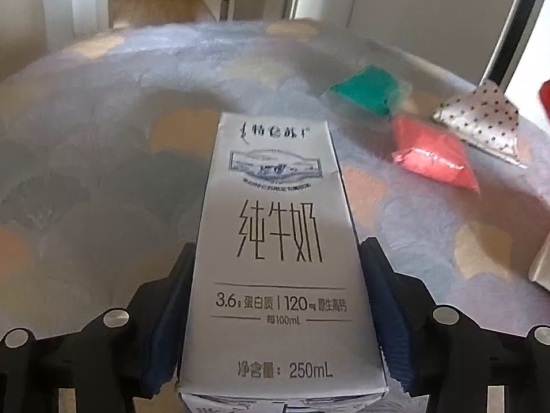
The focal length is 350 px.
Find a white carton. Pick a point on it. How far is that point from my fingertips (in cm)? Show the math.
Where the fingertips would meet: at (280, 254), depth ≈ 13.1 cm
White carton: at (281, 342), depth ≈ 8.1 cm
Ahead = object depth - fingertip depth = 8.1 - 13.1 = -5.0 cm
Right of the fingertips ≈ 0.0 cm
Down from the fingertips ≈ 1.0 cm
Distance = sqrt(ahead^2 + right^2 + down^2) = sqrt((-5.0)^2 + 0.0^2 + 1.0^2) = 5.1 cm
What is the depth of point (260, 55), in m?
0.29
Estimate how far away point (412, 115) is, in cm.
26.6
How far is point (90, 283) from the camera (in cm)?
12.7
